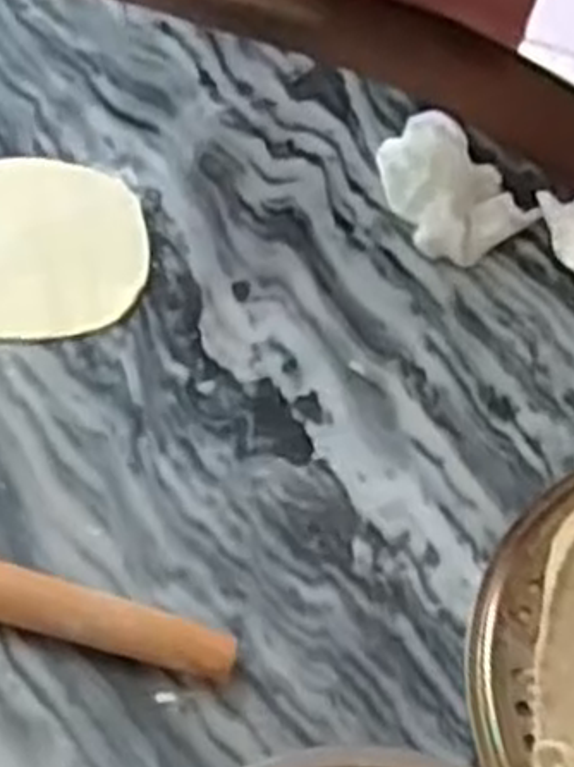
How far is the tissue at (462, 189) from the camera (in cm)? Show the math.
Edges: (388, 138), (491, 250)
True size ≈ 8.5 cm
Apparent size = √((491 − 388)² + (250 − 138)²) = 152 px
Focal length ≈ 1200 px
Distance = focal length × true size / apparent size = 1200 × 8.5 / 152 = 67.1 cm
